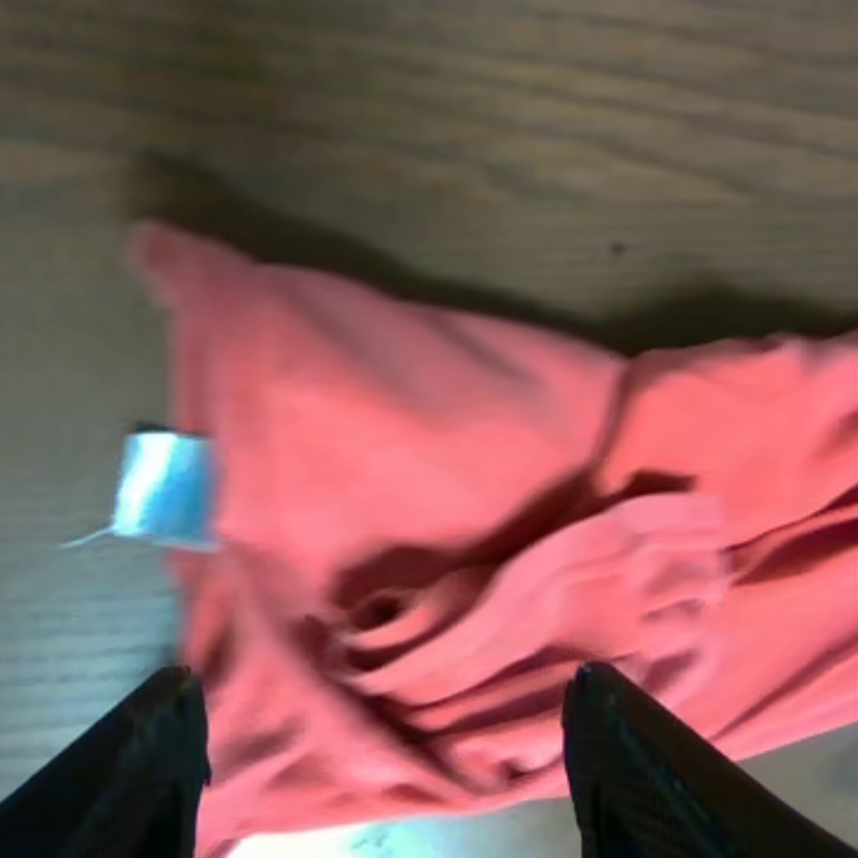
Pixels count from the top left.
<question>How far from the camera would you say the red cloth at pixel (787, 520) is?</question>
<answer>The red cloth lies at roughly 0.280 metres from the camera.</answer>
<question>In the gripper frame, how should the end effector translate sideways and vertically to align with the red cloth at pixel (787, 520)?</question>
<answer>In the gripper's frame, pointing the fingers straight at the red cloth at pixel (787, 520) calls for a shift of 0.146 metres right and 0.081 metres down.</answer>
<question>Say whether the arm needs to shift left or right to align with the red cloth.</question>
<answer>With the gripper as reference, the red cloth sits to the right.</answer>
